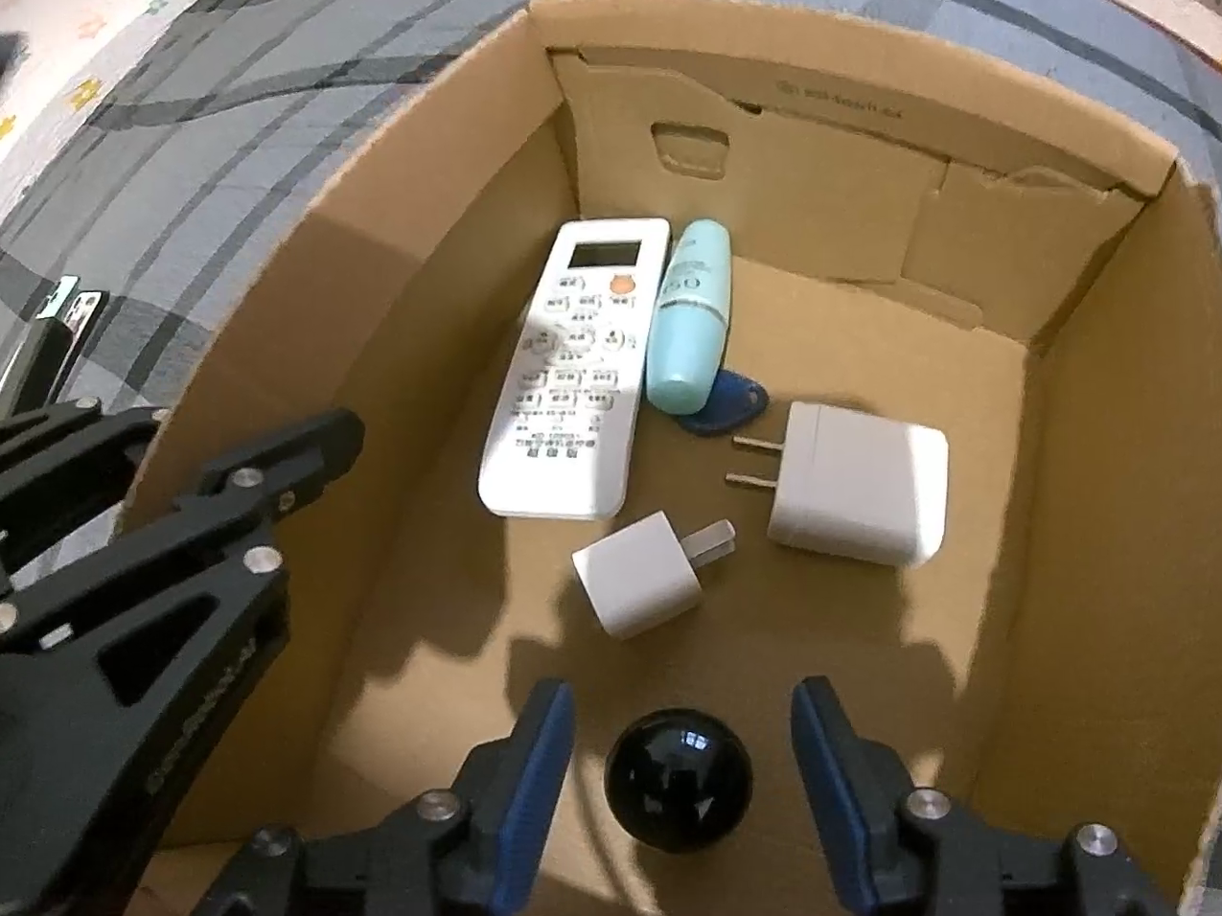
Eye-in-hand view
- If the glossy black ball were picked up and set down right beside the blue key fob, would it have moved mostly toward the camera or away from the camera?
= away from the camera
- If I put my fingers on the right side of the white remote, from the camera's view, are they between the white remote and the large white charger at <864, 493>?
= yes
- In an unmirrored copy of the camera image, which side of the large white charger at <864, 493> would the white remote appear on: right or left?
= left
